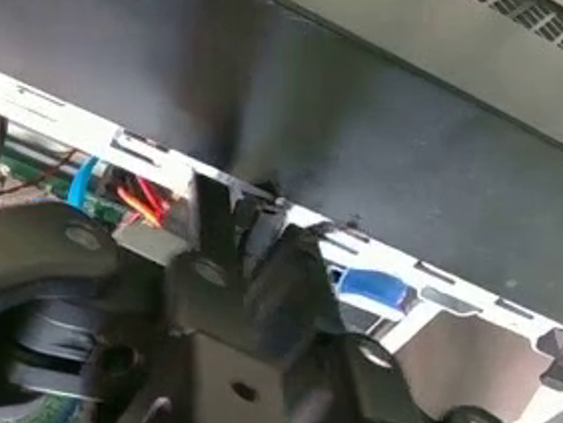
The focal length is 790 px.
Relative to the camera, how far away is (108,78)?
5.60 inches

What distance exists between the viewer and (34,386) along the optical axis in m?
0.11

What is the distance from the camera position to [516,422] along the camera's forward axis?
0.711ft

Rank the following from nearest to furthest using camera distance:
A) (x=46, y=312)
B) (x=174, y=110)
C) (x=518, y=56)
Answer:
(x=46, y=312) → (x=174, y=110) → (x=518, y=56)

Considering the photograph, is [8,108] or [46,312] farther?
[8,108]

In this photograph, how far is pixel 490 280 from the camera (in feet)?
0.57

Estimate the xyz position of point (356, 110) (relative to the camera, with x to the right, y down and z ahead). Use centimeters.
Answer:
(1.3, -1.8, 14.7)

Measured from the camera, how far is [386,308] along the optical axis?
19.4 cm

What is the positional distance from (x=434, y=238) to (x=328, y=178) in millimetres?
27

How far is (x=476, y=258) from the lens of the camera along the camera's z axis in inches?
6.67

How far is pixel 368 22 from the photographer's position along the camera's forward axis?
0.14m

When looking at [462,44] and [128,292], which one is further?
[462,44]

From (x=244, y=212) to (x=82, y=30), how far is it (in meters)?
0.05

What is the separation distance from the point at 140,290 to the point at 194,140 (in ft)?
0.14

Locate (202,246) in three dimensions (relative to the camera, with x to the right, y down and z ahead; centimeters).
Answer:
(-1.3, 0.6, 13.3)

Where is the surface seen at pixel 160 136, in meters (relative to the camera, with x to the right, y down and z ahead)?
(-0.023, -0.014, 0.150)

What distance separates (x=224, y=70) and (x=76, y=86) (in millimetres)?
27

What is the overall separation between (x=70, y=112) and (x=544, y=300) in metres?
0.11

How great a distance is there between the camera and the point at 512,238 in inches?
6.53

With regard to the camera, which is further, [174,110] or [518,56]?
[518,56]

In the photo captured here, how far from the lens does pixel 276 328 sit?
0.14 m

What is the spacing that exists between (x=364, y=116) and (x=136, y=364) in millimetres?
64

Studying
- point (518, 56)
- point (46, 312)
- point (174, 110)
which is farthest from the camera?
point (518, 56)
